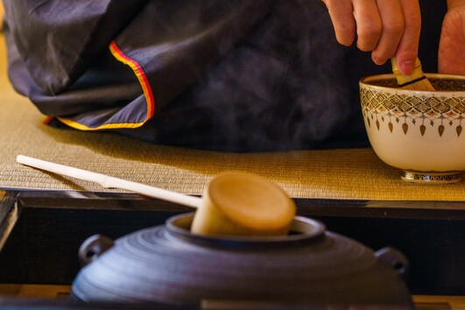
What distance separates the tea bowl foot from the camera in centimetres? Number only.

97.6

Tell me if the kettle handle lug near column 94, row 248 is nearer to the camera than 170cm.

yes

Tell me the distance from the viewpoint to the white utensil handle. Report lengths in centimetres. Number only.

91.1

